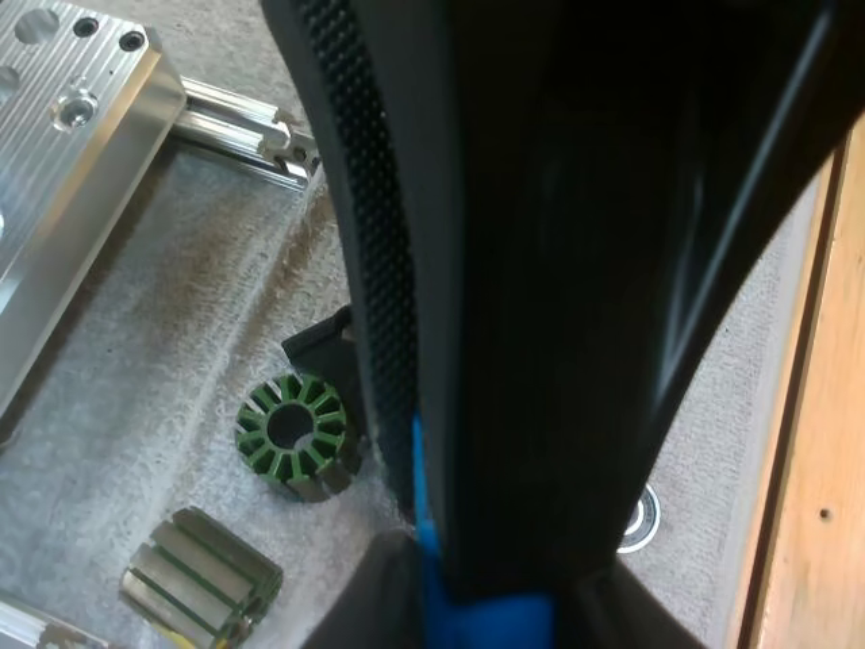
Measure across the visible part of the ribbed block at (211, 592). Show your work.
Real size ≈ 5.2 cm
Edge pixels: (143, 543), (256, 625)
Size in the image = √((256 - 143)² + (625 - 543)²) = 140 px
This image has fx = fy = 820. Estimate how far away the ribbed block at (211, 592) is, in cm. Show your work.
Depth = focal length × real size / size in the image = 820 × 5.2 / 140 = 30.5 cm
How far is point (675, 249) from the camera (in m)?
0.064
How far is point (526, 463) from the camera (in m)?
0.071
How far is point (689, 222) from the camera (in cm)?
6.2
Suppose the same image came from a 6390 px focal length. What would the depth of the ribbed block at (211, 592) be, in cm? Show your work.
Depth = focal length × real size / size in the image = 6390 × 5.2 / 140 = 237.3 cm
